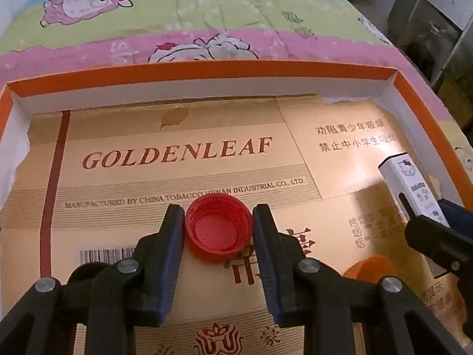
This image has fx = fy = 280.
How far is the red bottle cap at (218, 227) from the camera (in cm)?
13.0
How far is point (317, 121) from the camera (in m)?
0.19
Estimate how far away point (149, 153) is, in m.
0.16
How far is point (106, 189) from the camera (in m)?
0.14
